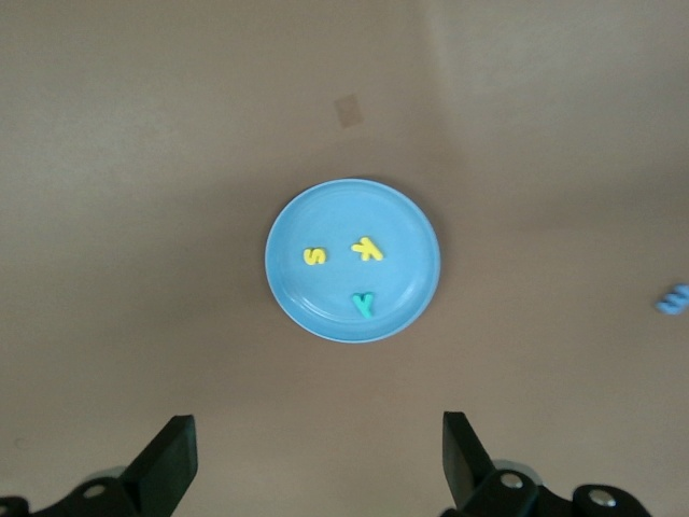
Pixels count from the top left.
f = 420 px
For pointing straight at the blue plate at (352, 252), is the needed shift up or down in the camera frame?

Up.

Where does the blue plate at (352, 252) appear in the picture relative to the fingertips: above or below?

Above.

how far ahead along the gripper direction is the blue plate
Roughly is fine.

Approx. 33 cm.

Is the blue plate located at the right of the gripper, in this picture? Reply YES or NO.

YES.

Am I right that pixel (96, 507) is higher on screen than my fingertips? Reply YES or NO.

NO.

